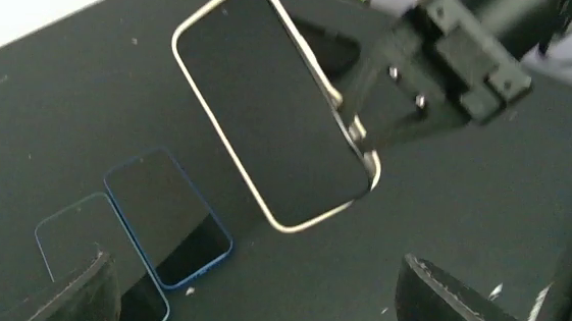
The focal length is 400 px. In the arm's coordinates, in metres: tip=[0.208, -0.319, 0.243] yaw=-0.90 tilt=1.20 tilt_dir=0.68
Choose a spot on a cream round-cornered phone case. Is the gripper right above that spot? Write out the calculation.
Cream round-cornered phone case: pixel (268, 99)
Spot straight below the gripper: below the picture
Error right in the picture ~ 0.004 m
Error up in the picture ~ 0.141 m
Picture right, in the arm's axes = (cos(yaw), sin(yaw)) = (cos(-0.90), sin(-0.90)) = (0.622, -0.783)
Picture up, in the arm's axes = (-sin(yaw), cos(yaw)) = (0.783, 0.622)
Move = error right * picture right + error up * picture up = 0.004 * (0.622, -0.783) + 0.141 * (0.783, 0.622) = (0.113, 0.085) m
Goal = tip + move = (0.208, -0.319) + (0.113, 0.085) = (0.321, -0.234) m
Length of the move = sqrt(0.113**2 + 0.085**2) = 0.141 m
Lined up (within 0.02 m)? 0.141 >= 0.02, so no
